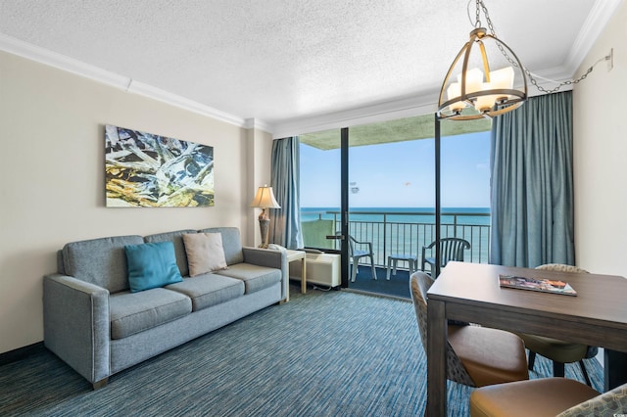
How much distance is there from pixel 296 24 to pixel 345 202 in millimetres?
2483

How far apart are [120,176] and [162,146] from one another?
0.57 metres

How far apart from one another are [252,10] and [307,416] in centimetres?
260

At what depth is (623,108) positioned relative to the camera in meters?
1.74

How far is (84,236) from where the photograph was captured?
2656 mm

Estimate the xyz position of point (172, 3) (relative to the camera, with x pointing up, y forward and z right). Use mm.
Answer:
(1330, 1833, -911)

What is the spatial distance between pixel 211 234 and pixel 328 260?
1661 millimetres

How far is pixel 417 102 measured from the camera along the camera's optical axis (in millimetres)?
3441

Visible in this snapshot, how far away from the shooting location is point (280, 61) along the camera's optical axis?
8.41 ft

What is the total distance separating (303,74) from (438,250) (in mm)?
2577

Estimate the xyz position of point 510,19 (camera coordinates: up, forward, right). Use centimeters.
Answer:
(133, 199, 139)

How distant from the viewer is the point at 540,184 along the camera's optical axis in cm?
282

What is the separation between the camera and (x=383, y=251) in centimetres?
521

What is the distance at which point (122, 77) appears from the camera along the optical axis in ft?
9.30

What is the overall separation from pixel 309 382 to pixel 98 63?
3.24 metres

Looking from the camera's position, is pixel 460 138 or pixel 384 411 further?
pixel 460 138

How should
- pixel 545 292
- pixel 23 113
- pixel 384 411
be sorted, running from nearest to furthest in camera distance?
1. pixel 545 292
2. pixel 384 411
3. pixel 23 113

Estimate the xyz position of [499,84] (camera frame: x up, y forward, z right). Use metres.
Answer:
(0.64, 1.46, 0.96)

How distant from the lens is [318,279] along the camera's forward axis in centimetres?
416

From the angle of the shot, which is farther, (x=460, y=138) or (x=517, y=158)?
(x=460, y=138)

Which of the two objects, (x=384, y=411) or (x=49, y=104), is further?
(x=49, y=104)

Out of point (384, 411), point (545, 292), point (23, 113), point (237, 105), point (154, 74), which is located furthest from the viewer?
point (237, 105)

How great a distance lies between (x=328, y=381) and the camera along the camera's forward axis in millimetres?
2012
